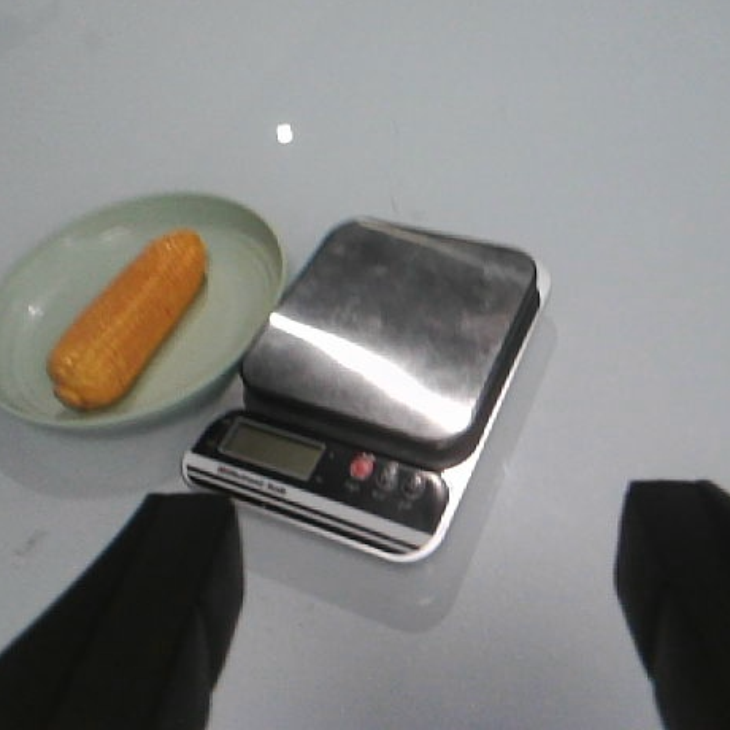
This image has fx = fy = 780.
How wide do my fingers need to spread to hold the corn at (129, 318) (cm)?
approximately 5 cm
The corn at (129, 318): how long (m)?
approximately 0.13 m
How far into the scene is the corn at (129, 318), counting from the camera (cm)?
approximately 46 cm
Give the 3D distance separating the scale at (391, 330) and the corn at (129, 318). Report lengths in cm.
approximately 16 cm
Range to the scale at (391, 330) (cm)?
approximately 43 cm
